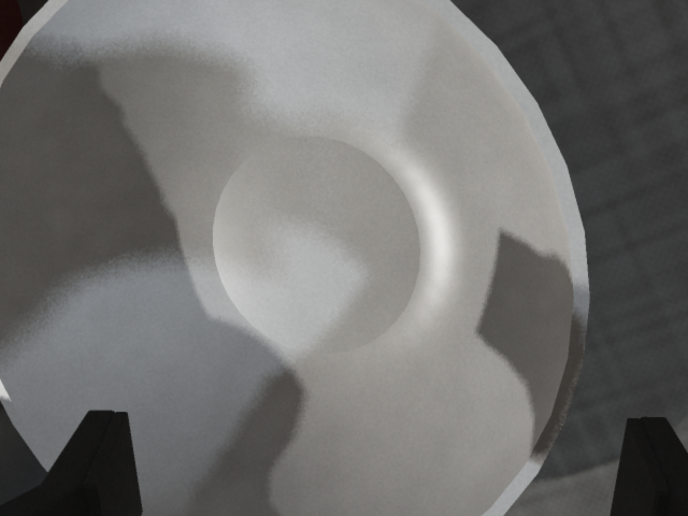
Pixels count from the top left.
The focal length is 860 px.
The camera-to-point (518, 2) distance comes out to 20.1cm.
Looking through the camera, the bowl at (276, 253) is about 23.1cm away.
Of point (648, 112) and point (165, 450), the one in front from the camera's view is point (648, 112).
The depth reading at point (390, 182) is 21.6cm.
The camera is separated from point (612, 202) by 20.3cm.
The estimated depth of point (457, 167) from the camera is 20.5cm.
